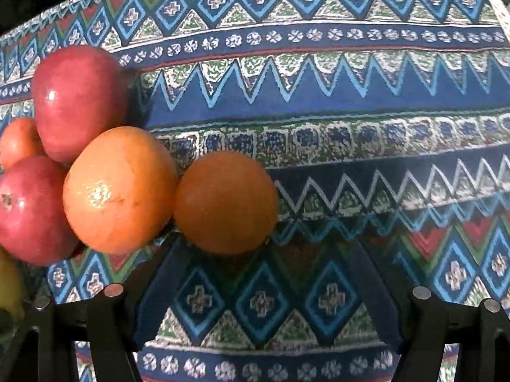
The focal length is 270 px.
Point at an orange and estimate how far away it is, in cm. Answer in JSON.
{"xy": [225, 209], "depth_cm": 10.5}
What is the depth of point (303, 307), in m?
0.12
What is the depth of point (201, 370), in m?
0.11
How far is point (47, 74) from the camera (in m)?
0.10
